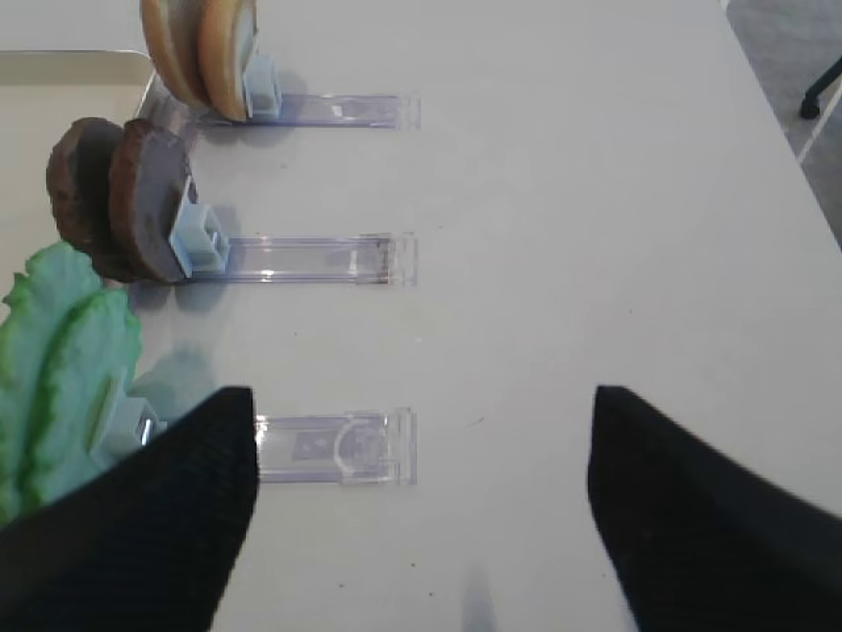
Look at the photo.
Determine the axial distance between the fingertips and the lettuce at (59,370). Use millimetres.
113mm or so.
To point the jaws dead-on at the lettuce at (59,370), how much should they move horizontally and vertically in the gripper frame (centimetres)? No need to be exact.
It's 14cm to the left and 5cm down.
